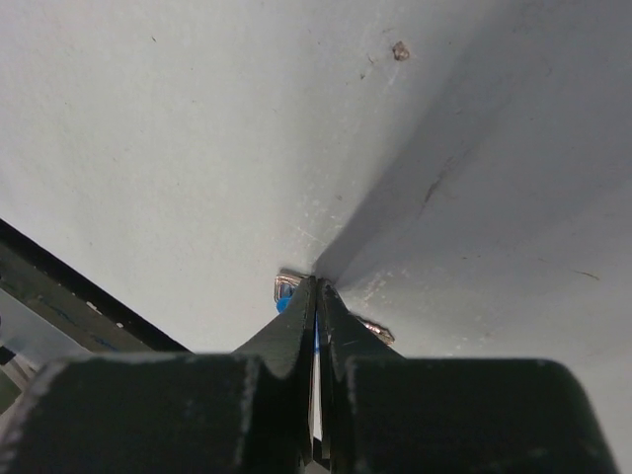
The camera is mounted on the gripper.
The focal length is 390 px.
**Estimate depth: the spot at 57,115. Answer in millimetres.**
160 millimetres

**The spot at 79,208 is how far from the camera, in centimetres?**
20.8 centimetres

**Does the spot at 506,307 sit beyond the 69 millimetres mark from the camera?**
Yep

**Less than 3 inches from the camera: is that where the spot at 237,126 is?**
Nope

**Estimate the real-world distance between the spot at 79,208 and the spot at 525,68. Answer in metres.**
0.218 metres

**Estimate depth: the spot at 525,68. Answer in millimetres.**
78 millimetres

